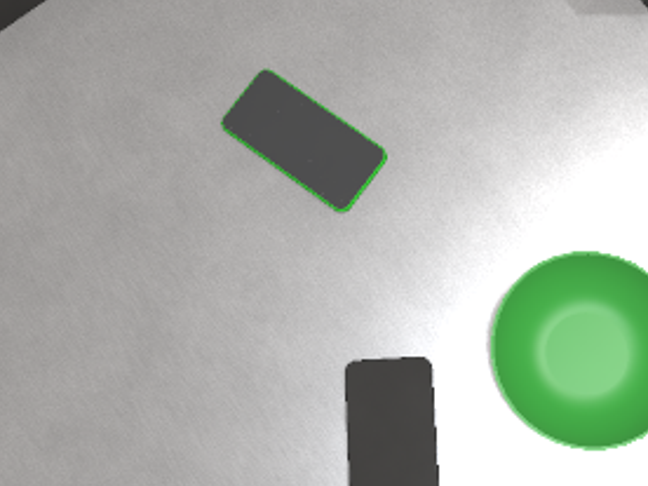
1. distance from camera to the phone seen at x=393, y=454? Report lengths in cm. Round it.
~105 cm
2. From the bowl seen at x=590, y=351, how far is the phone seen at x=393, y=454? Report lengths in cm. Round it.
~19 cm
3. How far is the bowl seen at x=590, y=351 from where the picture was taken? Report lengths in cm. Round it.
~105 cm
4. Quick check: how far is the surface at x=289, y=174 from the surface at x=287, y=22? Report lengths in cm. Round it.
~16 cm
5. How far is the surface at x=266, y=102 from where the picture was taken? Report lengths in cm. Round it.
~113 cm
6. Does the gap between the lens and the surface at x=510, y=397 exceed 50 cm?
yep
